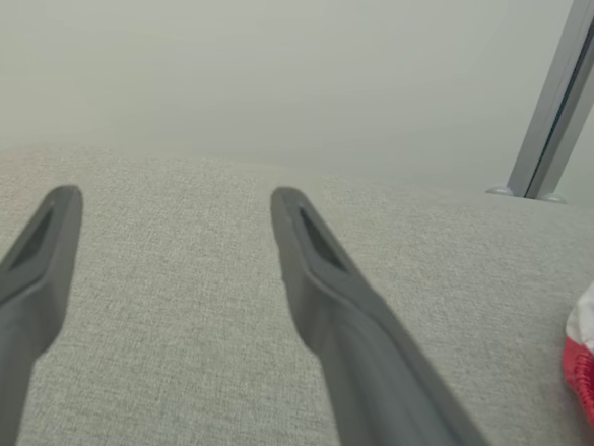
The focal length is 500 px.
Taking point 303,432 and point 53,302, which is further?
point 303,432

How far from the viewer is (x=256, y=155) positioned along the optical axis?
80.3 cm

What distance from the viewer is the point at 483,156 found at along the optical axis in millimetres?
786

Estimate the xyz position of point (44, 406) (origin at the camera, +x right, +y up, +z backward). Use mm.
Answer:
(-119, -88, -227)

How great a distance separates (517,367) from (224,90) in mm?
577

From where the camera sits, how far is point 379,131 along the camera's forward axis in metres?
0.773

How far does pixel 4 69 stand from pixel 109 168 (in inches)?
19.05

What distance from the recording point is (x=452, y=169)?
80.0 centimetres

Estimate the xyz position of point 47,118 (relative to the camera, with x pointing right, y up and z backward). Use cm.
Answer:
(-43.0, 17.9, -79.2)

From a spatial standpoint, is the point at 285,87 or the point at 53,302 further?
the point at 285,87

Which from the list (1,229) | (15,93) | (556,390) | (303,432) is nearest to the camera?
(303,432)

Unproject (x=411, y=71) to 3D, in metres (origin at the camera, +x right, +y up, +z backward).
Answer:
(0.158, 0.212, -0.724)

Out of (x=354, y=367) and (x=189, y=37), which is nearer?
(x=354, y=367)

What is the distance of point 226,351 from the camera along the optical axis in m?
0.274

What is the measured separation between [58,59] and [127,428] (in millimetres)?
693

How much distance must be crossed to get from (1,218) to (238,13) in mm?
475

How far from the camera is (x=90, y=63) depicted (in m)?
0.736

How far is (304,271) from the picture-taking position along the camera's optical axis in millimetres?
86

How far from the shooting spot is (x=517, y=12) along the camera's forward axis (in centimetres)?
67.7

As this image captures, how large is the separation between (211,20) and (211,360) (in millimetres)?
568

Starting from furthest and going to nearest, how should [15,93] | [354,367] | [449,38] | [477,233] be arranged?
1. [15,93]
2. [449,38]
3. [477,233]
4. [354,367]

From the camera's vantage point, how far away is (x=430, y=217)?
1.414 ft
